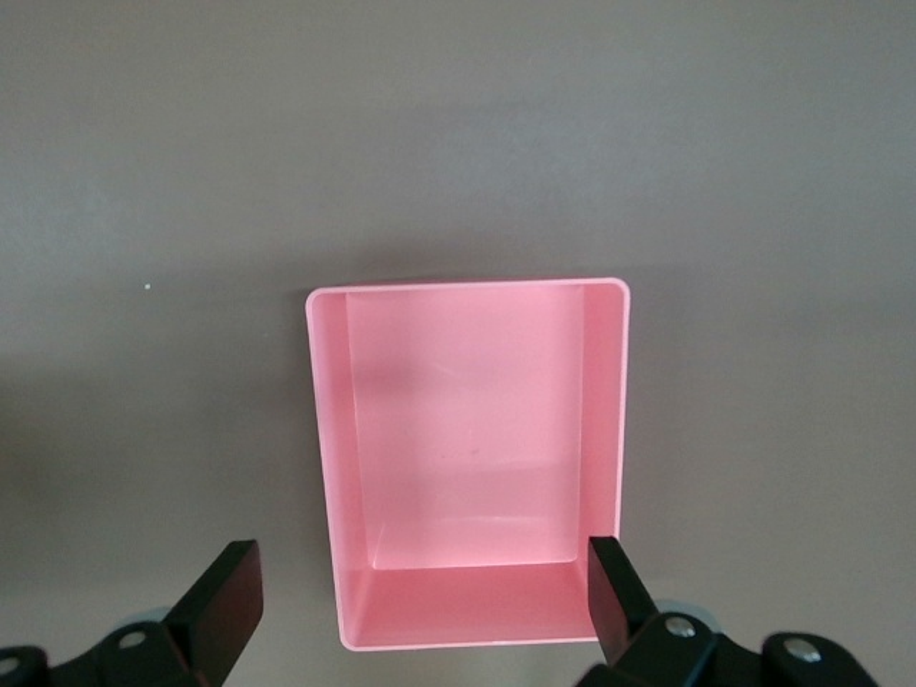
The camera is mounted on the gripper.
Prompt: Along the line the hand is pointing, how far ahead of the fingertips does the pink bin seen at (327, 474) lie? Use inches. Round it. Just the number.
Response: 11

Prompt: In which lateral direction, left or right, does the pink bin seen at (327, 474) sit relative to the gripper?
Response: left

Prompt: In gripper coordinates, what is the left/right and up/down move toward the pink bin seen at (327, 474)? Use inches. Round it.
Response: left 4, then down 3

